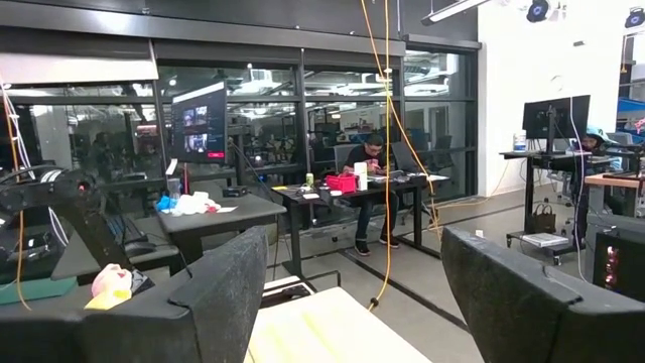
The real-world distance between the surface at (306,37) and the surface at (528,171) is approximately 2.84m.
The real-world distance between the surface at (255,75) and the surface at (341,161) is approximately 1.46m.
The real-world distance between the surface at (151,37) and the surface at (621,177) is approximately 4.18m.
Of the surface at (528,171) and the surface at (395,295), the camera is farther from the surface at (528,171).
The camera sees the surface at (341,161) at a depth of 3.91m.
